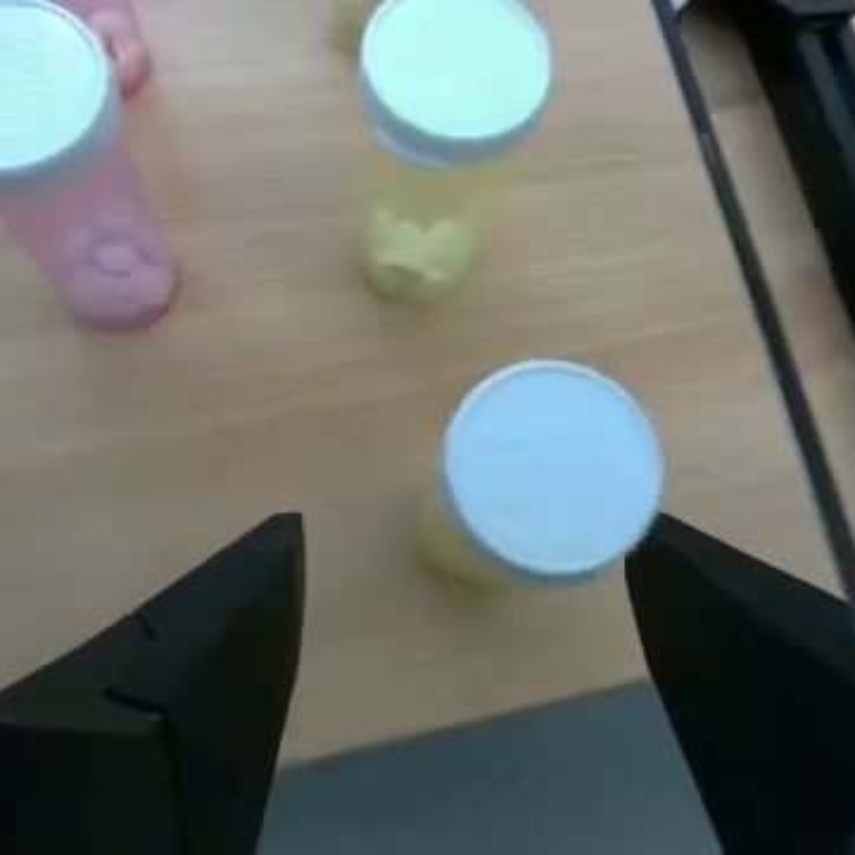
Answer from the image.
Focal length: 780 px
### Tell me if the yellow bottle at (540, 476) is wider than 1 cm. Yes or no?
Yes

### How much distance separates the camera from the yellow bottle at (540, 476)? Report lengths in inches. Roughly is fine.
Roughly 4 in.

